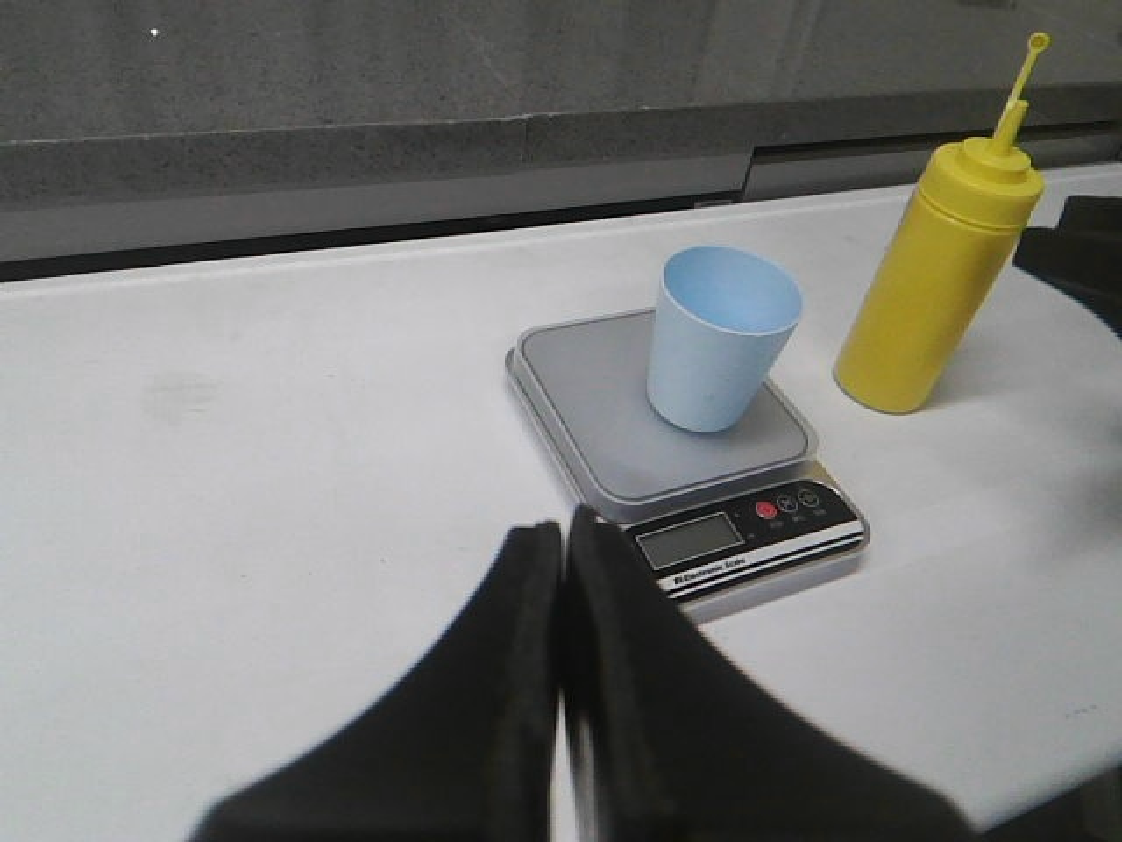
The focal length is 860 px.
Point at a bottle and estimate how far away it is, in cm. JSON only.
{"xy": [979, 188], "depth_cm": 46.5}
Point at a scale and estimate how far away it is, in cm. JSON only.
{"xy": [733, 516], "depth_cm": 45.9}
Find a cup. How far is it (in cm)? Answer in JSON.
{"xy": [730, 307], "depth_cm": 48.0}
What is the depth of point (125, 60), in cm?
58.7
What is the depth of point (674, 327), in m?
0.434
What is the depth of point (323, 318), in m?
0.566
